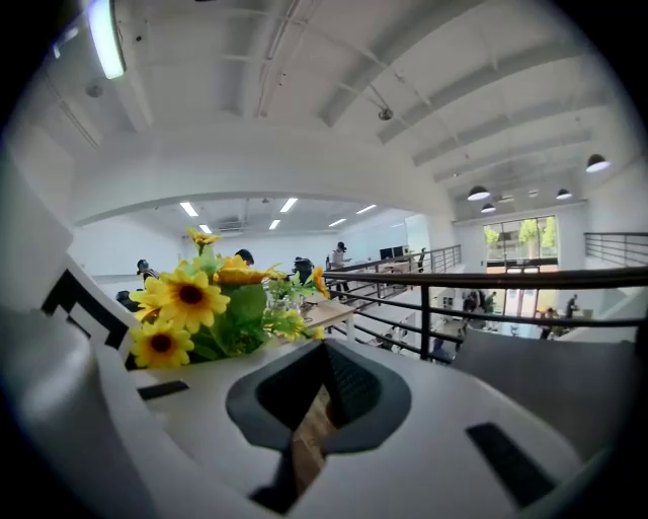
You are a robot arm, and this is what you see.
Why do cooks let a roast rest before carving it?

So the juices stay in the meat

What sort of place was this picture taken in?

A bright indoor workspace with an upper level

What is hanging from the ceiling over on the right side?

Dome-shaped lamps

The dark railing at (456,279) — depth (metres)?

0.69 meters

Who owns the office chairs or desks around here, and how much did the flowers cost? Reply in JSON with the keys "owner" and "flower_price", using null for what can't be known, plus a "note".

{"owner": null, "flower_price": null, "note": "The photo can't show who owns the furniture or what the flowers cost."}

